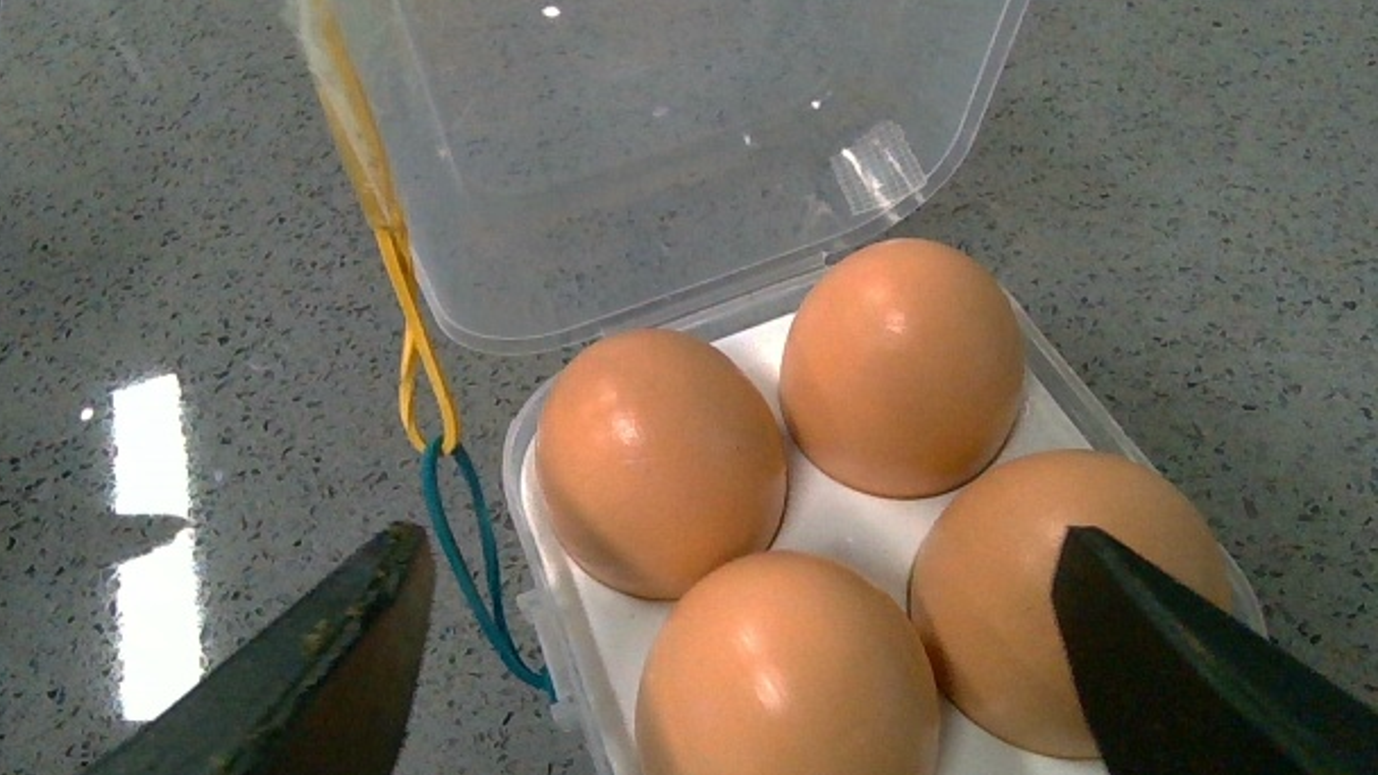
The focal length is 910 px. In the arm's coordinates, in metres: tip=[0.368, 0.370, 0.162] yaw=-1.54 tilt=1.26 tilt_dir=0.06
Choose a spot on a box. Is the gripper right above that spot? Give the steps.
Box: at (846, 517)
Going straight down, the gripper lands at: (728, 627)
Offset right in the picture ≈ 0.021 m
Offset up in the picture ≈ 0.030 m
Picture right, in the arm's axes = (cos(yaw), sin(yaw)) = (cos(-1.54), sin(-1.54)) = (0.031, -1.000)
Picture up, in the arm's axes = (-sin(yaw), cos(yaw)) = (1.000, 0.031)
Move = offset right · picture right + offset up · picture up = 0.021 · (0.031, -1.000) + 0.030 · (1.000, 0.031) = (0.031, -0.020) m
Target = tip + move = (0.368, 0.370) + (0.031, -0.020) = (0.399, 0.350) m
Distance to move = √(0.031² + (-0.020)²) = 0.037 m
Lined up (within 0.02 m)? 0.037 ≥ 0.02, so no
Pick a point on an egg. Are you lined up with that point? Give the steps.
Egg: at (787, 712)
Going straight down, the gripper lands at: (728, 627)
Offset right in the picture ≈ 0.007 m
Offset up in the picture ≈ -0.010 m
Picture right, in the arm's axes = (cos(yaw), sin(yaw)) = (cos(-1.54), sin(-1.54)) = (0.031, -1.000)
Picture up, in the arm's axes = (-sin(yaw), cos(yaw)) = (1.000, 0.031)
Move = offset right · picture right + offset up · picture up = 0.007 · (0.031, -1.000) + (-0.010) · (1.000, 0.031) = (-0.010, -0.007) m
Target = tip + move = (0.368, 0.370) + (-0.010, -0.007) = (0.358, 0.363) m
Distance to move = √((-0.010)² + (-0.007)²) = 0.012 m
Lined up (within 0.02 m)? 0.012 < 0.02, so yes
